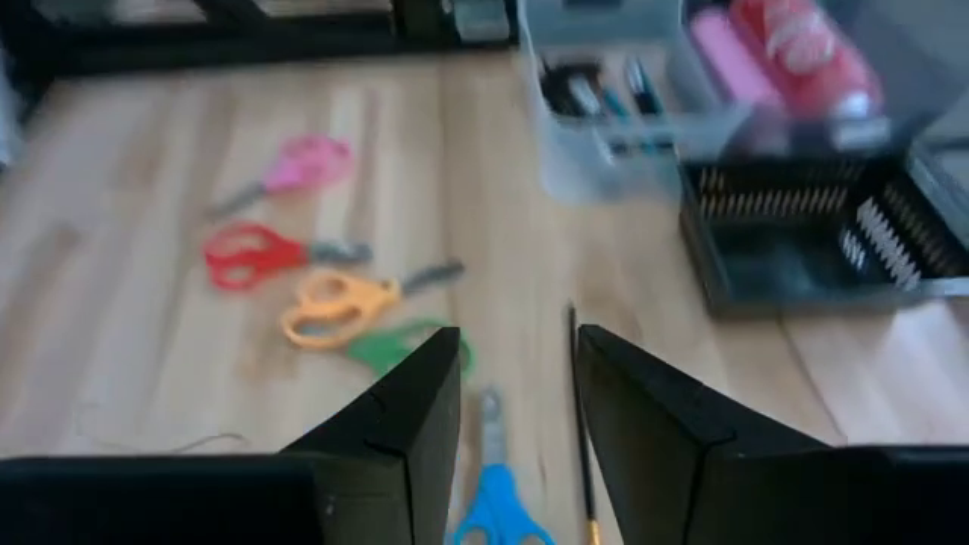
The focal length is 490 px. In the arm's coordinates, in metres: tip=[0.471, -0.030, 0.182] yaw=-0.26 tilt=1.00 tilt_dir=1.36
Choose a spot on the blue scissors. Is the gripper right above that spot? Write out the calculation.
Blue scissors: at (500, 516)
Spot straight below the gripper: (527, 512)
Error right in the image ~ -0.014 m
Error up in the image ~ -0.002 m
Image right, in the arm's axes = (cos(yaw), sin(yaw)) = (cos(-0.26), sin(-0.26)) = (0.966, -0.257)
Image up, in the arm's axes = (-sin(yaw), cos(yaw)) = (0.257, 0.966)
Move = error right * image right + error up * image up = -0.014 * (0.966, -0.257) + (-0.002) * (0.257, 0.966) = (-0.014, 0.002) m
Goal = tip + move = (0.471, -0.030) + (-0.014, 0.002) = (0.457, -0.028) m
Length of the move = sqrt((-0.014)**2 + 0.002**2) = 0.014 m
Lined up (within 0.02 m)? 0.014 < 0.02, so yes
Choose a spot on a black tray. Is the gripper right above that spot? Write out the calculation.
Black tray: at (819, 233)
Spot straight below the gripper: (527, 512)
Error right in the image ~ 0.225 m
Error up in the image ~ 0.187 m
Image right, in the arm's axes = (cos(yaw), sin(yaw)) = (cos(-0.26), sin(-0.26)) = (0.966, -0.257)
Image up, in the arm's axes = (-sin(yaw), cos(yaw)) = (0.257, 0.966)
Move = error right * image right + error up * image up = 0.225 * (0.966, -0.257) + 0.187 * (0.257, 0.966) = (0.265, 0.123) m
Goal = tip + move = (0.471, -0.030) + (0.265, 0.123) = (0.736, 0.093) m
Length of the move = sqrt(0.265**2 + 0.123**2) = 0.292 m
Lined up (within 0.02 m)? 0.292 >= 0.02, so no
